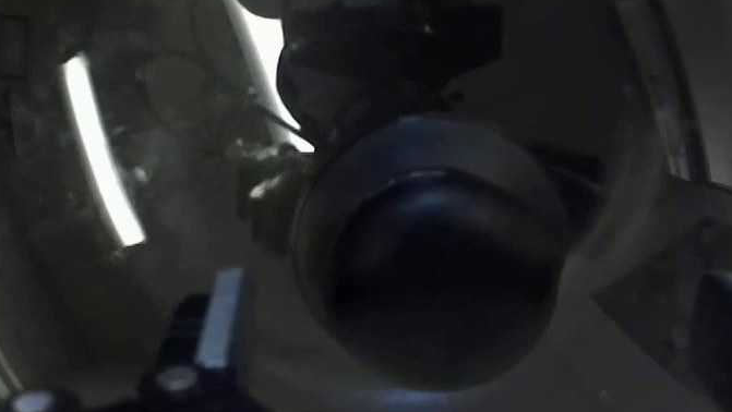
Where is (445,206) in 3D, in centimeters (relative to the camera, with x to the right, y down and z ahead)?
(1.4, 0.0, 14.8)

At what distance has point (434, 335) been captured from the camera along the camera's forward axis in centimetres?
15.5

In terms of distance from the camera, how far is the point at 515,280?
0.151 m

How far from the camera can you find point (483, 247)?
14.9cm

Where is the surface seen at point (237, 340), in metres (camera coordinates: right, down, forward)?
(-0.021, 0.022, 0.127)

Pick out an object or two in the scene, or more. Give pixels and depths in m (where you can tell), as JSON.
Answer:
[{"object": "knob", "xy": [439, 283], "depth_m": 0.151}, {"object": "lid", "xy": [144, 142]}]

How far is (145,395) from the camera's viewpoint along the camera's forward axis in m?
0.111

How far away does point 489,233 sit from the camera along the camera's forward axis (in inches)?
5.85

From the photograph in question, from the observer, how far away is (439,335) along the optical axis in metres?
0.155

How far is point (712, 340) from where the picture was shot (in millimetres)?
157

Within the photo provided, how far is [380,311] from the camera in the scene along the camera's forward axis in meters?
0.153
